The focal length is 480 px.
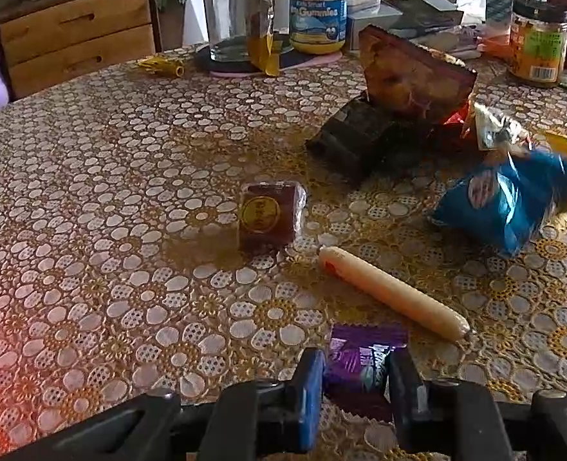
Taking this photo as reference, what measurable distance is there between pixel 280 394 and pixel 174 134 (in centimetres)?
30.4

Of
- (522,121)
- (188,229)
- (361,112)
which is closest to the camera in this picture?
(188,229)

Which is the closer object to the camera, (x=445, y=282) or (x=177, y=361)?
(x=177, y=361)

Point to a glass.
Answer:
[226, 22]

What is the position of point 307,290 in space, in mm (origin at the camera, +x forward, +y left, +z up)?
(225, -11, -28)

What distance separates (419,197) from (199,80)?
280 mm

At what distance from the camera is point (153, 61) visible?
51.6cm

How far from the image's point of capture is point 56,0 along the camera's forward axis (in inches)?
48.65

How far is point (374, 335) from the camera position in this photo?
143mm

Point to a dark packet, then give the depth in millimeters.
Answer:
(351, 132), 296 millimeters

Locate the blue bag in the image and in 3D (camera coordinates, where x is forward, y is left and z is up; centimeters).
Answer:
(509,196), at (20.6, -10.4, 1.6)

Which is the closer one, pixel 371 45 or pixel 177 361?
pixel 177 361

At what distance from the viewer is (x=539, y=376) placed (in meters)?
0.17

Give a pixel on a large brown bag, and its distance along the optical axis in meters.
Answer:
(412, 77), 0.282 meters

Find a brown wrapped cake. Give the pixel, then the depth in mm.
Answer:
(271,217), 234 mm

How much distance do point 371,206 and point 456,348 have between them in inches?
4.22

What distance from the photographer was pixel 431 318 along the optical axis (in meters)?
0.19

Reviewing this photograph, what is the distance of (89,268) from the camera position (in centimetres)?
25.0

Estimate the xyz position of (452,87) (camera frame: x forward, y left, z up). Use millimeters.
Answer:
(262, -97, 85)

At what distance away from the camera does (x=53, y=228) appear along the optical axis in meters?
0.28

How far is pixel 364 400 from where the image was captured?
0.418 feet

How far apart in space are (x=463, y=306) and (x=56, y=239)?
0.23m

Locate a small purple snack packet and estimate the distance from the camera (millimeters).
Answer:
(364, 364), 130 millimeters
